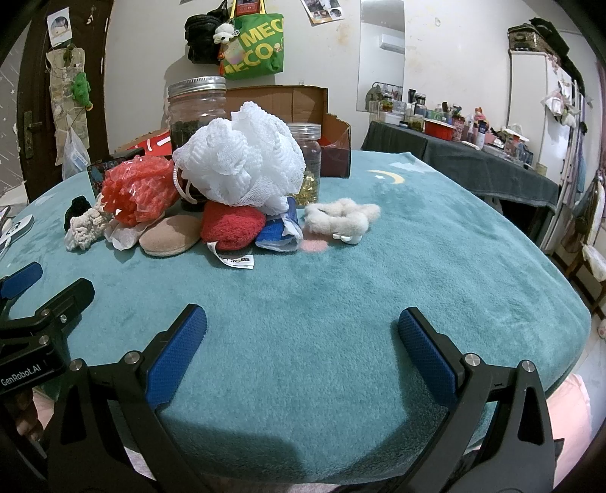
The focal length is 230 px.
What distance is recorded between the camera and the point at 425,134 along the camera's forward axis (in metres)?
0.928

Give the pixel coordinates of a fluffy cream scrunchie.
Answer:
(341,218)

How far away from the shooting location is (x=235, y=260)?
0.471 feet

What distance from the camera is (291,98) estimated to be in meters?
0.450

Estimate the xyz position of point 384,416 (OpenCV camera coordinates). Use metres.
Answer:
(0.032, 0.067, 0.067)

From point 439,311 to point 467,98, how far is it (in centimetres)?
179.5

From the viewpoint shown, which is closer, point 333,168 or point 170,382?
point 170,382

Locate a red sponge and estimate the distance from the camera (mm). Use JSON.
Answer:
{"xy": [231, 225], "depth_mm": 140}

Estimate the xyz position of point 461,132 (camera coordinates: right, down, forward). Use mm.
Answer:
(855, -581, 932)

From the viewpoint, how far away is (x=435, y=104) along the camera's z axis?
3.760 ft

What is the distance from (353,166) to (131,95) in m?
1.614

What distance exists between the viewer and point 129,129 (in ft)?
3.761

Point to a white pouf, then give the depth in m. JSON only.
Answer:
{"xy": [242, 159], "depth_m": 0.126}

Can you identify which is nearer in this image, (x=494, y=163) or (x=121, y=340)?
(x=121, y=340)

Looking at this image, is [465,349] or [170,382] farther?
[465,349]

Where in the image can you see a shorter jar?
[308,162]

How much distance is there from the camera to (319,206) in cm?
19.6

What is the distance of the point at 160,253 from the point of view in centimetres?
14.4

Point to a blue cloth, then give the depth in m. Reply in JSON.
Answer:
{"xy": [274, 235], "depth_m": 0.154}

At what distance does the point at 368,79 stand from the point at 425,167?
1.075 metres

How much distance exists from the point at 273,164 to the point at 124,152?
200mm

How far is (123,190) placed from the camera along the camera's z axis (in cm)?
13.0
